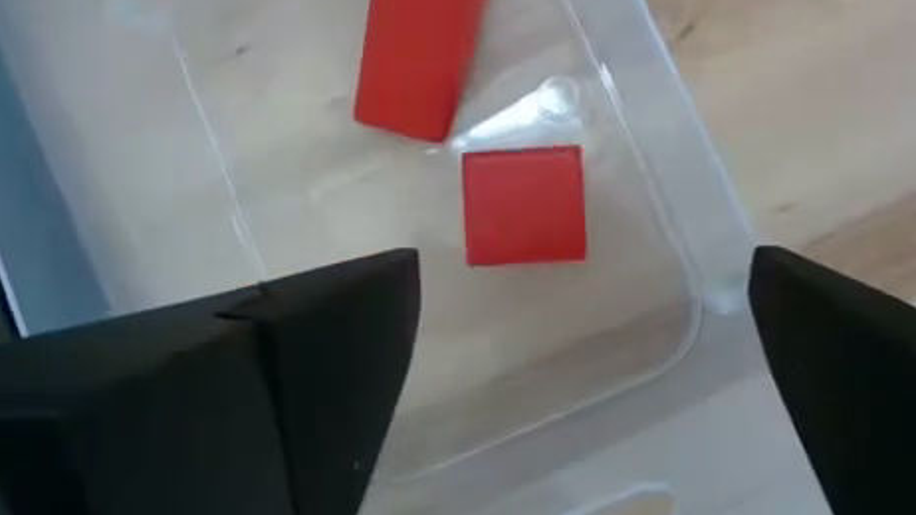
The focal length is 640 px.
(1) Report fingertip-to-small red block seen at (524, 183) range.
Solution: Around 66 millimetres.
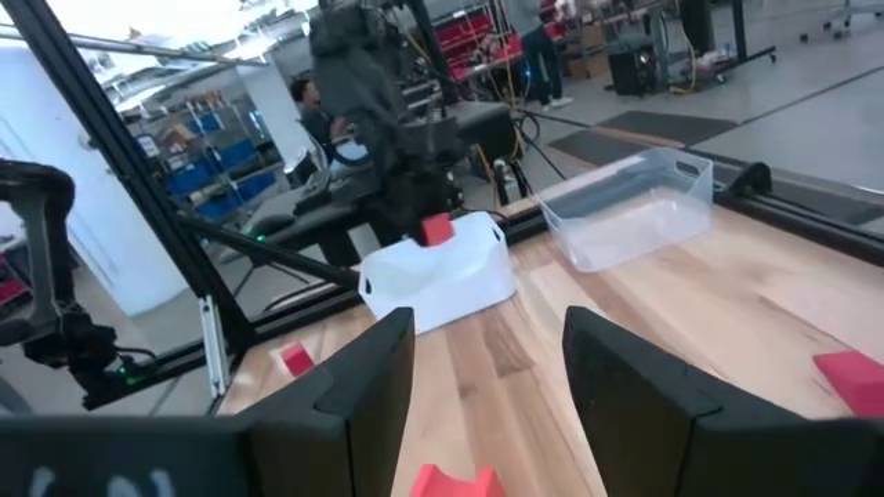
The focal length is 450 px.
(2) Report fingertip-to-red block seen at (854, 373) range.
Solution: Around 344 millimetres.
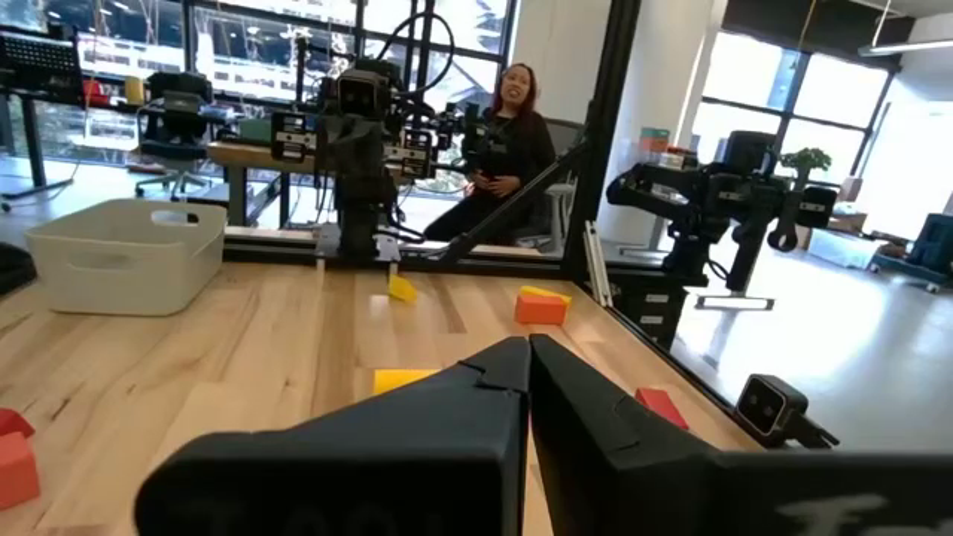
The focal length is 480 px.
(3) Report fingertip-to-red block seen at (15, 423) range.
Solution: Around 382 millimetres.
